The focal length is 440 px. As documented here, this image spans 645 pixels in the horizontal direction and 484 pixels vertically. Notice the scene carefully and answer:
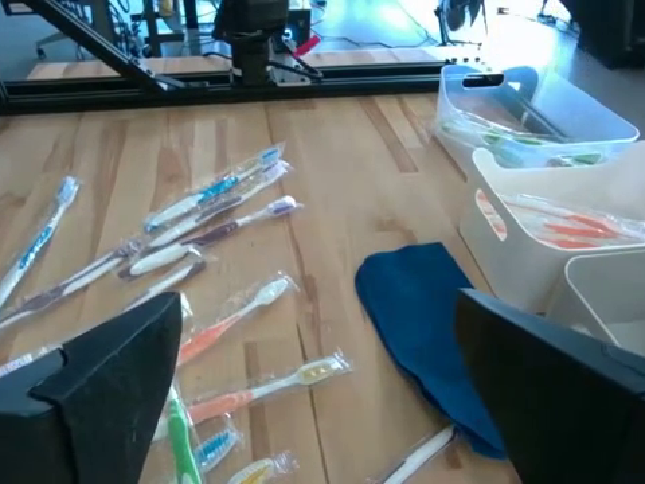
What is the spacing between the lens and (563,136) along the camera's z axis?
544 millimetres

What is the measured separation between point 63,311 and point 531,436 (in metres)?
0.36

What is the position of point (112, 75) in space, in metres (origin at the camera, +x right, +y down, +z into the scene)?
(-0.331, -0.261, 0.658)

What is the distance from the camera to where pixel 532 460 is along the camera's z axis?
83mm

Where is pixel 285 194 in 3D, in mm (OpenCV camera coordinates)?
(-41, -52, 477)

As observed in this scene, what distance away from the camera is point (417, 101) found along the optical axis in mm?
659

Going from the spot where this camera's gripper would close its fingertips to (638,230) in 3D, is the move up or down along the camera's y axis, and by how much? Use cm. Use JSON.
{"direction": "up", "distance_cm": 2.7}

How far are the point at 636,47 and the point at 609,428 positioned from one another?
369.6 cm

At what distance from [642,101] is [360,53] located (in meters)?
2.64

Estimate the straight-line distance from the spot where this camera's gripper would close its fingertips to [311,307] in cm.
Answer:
25.9

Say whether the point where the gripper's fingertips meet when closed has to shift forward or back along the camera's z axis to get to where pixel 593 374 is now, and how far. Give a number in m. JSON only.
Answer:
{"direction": "back", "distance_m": 0.041}

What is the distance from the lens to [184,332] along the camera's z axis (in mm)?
337

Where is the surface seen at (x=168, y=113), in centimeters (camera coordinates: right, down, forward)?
(-21.7, -18.0, 59.7)

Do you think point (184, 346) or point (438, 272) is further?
point (438, 272)

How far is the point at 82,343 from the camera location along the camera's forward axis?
0.07m

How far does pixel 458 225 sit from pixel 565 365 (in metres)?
0.40

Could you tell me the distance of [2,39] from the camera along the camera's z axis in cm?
278.1

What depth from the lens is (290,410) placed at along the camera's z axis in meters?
0.30

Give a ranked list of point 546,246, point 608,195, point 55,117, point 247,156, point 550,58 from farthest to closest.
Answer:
point 550,58 > point 55,117 > point 247,156 > point 608,195 > point 546,246

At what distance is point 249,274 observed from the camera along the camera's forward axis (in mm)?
388

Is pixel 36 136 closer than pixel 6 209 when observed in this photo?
No

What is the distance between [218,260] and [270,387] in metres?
0.14

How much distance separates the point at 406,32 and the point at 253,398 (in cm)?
354.5

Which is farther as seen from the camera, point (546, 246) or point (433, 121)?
point (433, 121)

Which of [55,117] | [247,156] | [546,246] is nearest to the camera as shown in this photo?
[546,246]

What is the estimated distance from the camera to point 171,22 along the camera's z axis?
2.83 metres

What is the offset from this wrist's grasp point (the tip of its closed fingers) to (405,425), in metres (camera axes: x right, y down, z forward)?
(0.053, 0.105, 0.189)
